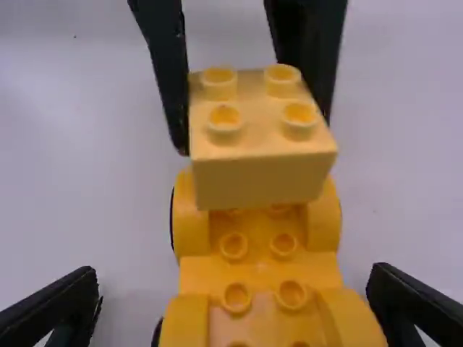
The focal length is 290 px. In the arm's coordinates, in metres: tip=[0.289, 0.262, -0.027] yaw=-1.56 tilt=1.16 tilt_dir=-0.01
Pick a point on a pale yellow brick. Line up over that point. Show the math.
Pale yellow brick: pixel (257, 136)
Spot straight below the gripper: (234, 280)
Offset right in the image ~ 0.004 m
Offset up in the image ~ 0.013 m
Image right, in the arm's axes = (cos(yaw), sin(yaw)) = (cos(-1.56), sin(-1.56)) = (0.011, -1.000)
Image up, in the arm's axes = (-sin(yaw), cos(yaw)) = (1.000, 0.011)
Move = offset right * image right + offset up * image up = 0.004 * (0.011, -1.000) + 0.013 * (1.000, 0.011) = (0.013, -0.004) m
Target = tip + move = (0.289, 0.262) + (0.013, -0.004) = (0.302, 0.258) m
Length of the move = sqrt(0.013**2 + (-0.004)**2) = 0.014 m
Lined up before moving (within 0.02 m)? 0.014 < 0.02, so yes
